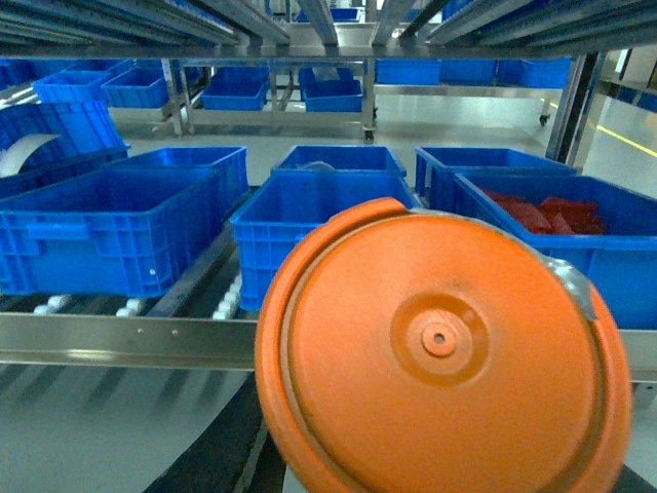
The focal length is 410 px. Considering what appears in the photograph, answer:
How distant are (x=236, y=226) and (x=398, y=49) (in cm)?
86.5

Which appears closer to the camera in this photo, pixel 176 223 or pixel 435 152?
pixel 176 223

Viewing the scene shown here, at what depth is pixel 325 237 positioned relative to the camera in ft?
0.237

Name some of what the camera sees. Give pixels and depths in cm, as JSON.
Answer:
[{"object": "orange cap", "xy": [441, 350], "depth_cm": 7.1}]

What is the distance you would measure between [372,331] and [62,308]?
0.849 metres

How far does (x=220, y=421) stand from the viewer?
0.234ft

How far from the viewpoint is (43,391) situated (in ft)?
3.331

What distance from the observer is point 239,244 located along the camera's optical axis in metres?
0.666

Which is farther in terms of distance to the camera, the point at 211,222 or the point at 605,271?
the point at 211,222

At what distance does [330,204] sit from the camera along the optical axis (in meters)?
1.035

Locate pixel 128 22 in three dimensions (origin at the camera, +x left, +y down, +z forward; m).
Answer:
(0.441, -0.501, 0.874)

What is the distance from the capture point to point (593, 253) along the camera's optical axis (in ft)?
2.038

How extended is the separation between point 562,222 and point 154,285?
0.835 metres

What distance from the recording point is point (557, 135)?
1.245m

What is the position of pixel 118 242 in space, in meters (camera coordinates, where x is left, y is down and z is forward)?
(0.366, -0.023, 0.692)

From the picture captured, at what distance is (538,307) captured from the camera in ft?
0.233

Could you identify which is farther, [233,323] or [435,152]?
[435,152]

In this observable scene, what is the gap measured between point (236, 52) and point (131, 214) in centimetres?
72.6
